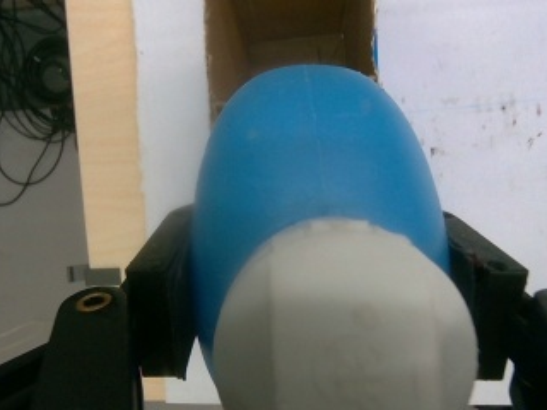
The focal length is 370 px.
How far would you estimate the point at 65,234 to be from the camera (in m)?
1.27

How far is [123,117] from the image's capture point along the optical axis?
0.41 metres

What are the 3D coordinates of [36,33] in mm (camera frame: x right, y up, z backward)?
(-744, 541, -1156)

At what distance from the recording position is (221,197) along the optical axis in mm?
78

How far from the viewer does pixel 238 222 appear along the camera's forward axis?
0.07 meters

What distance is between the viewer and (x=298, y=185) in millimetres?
71

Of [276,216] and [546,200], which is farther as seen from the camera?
[546,200]

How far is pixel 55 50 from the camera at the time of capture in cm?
114.9

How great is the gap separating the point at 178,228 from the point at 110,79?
39.1 centimetres

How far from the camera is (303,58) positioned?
367mm

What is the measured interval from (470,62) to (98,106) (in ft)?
1.30

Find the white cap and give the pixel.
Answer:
(346, 322)

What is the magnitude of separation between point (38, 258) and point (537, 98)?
146.1cm

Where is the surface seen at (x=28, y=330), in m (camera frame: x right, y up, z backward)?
(-0.877, -0.450, -1.313)

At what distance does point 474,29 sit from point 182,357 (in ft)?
1.33

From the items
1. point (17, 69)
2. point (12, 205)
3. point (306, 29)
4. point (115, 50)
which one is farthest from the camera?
point (12, 205)

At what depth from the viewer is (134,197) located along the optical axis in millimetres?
420
